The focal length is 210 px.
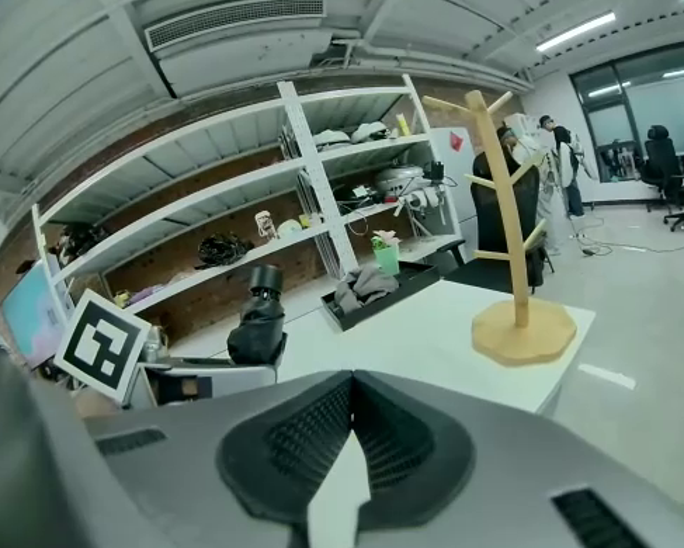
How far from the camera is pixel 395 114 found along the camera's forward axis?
2.012 m

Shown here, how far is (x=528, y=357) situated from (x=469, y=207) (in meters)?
1.868

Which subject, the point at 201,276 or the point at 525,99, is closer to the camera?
the point at 201,276

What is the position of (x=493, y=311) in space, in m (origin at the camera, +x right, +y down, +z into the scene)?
(0.264, 0.067, 0.317)

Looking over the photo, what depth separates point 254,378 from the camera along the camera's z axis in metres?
0.180

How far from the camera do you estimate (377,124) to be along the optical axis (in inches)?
55.06

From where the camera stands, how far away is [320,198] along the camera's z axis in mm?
1244

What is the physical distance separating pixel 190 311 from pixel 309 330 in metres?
1.678

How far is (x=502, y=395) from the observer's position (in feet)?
0.612

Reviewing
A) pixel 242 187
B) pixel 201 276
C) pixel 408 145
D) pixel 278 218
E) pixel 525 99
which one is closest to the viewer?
pixel 201 276

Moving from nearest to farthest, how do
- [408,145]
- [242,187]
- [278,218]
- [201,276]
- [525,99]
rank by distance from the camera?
1. [201,276]
2. [242,187]
3. [408,145]
4. [278,218]
5. [525,99]

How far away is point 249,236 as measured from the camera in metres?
1.747

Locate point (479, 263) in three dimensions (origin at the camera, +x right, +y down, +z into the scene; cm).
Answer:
(91.2, -6.8, 124.5)

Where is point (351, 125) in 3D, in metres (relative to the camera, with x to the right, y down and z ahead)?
(0.078, -1.447, 1.816)

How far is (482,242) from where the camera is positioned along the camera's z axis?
1314 mm

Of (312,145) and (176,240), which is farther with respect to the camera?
(176,240)

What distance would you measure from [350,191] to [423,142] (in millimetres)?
783

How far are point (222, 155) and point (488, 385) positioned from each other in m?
2.056

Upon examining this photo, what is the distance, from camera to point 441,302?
44.1 cm

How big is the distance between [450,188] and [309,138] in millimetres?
1203

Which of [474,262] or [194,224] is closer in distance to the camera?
[474,262]

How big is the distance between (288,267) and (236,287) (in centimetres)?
49.1

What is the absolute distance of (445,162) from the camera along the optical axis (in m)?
1.554
